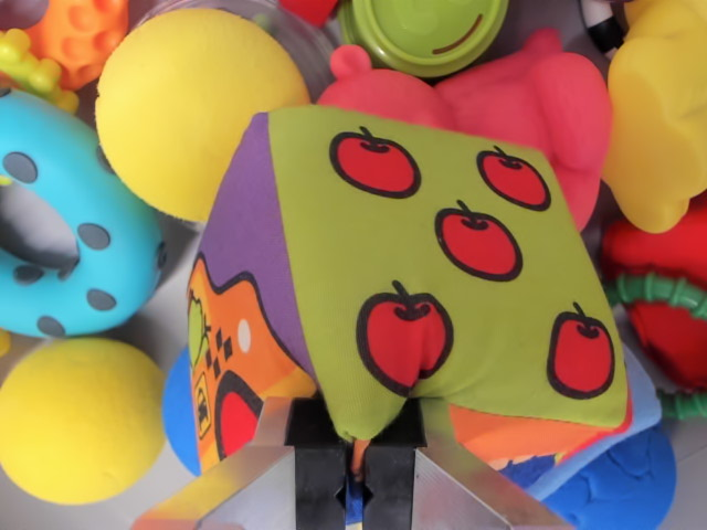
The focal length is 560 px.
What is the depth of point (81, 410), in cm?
19.0
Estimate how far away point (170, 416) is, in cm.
17.2
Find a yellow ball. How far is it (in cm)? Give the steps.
Pixel: (80, 402)
Endpoints: (81, 339), (81, 502)
Apparent span = 502 - 339 = 163 px
Physical span ≈ 5.7 cm
Depth = focal length · physical span / apparent span = 560 · 5.7 / 163 = 19.6 cm
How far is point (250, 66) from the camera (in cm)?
15.2
